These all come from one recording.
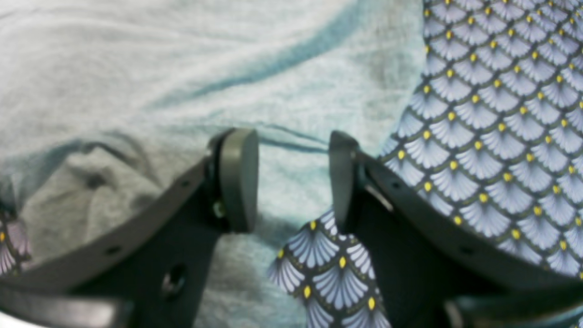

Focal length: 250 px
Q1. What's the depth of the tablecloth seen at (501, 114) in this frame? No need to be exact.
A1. 198 millimeters.

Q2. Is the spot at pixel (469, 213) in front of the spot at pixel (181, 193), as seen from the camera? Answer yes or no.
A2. No.

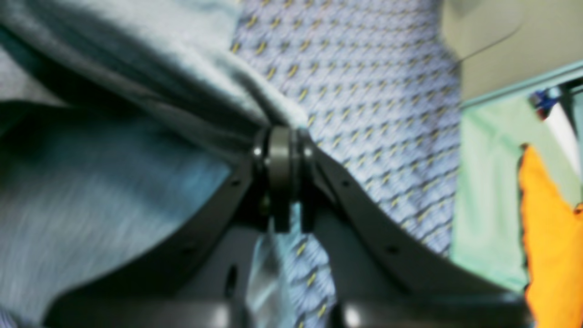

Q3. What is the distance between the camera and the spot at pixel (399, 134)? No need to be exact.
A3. 319 millimeters.

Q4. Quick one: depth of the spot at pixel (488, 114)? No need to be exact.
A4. 480 millimeters.

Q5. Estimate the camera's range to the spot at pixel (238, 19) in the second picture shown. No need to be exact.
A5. 232 millimeters.

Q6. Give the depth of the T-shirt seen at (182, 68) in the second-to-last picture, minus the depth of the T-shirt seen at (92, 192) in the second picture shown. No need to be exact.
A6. 36 millimeters.

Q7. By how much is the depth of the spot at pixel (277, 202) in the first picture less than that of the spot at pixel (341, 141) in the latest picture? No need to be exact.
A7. 104 millimeters.

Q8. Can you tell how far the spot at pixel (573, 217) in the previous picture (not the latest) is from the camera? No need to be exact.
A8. 178 millimeters.

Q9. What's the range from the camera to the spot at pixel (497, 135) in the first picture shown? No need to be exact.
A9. 192 millimeters.

